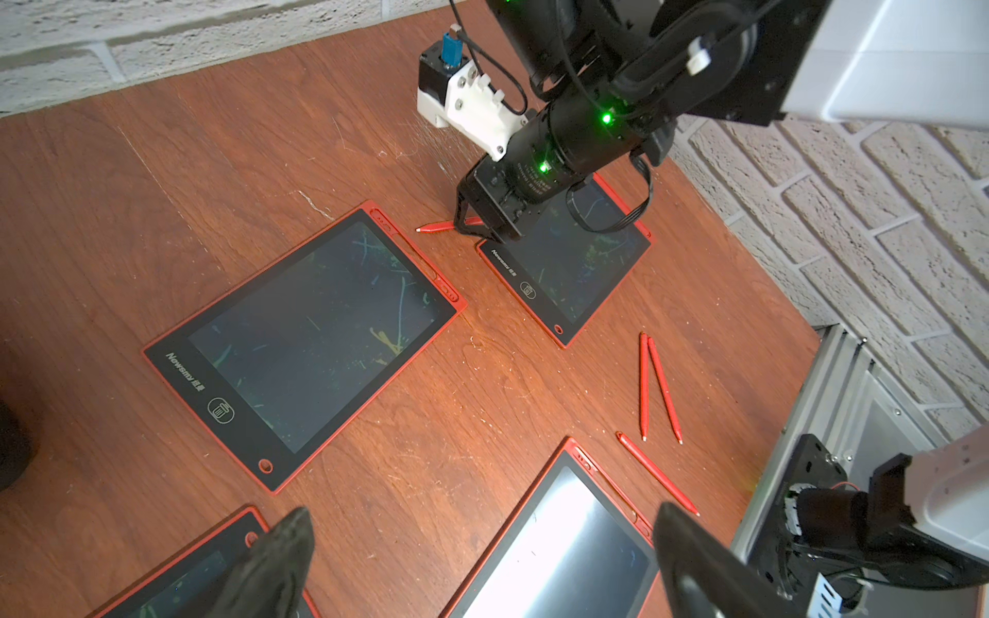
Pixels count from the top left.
Forward distance along the gripper's axis, fingertips to the tablet at (276,363), in inches? Reply in plain English. The axial distance from the jaws to the tablet at (276,363) is 6.9 inches.
Along the gripper's pointing direction, how far is the fingertip plane from the red stylus at (623,439), in inches? Reply in plain English. The gripper's remaining advance to be level with the red stylus at (623,439) is 8.0 inches.
Does the end effector have to travel left to line up with the tablet at (276,363)? Yes
The red stylus at (623,439): left or right of the hand? Reply in plain English. The lateral correction needed for the red stylus at (623,439) is to the right.
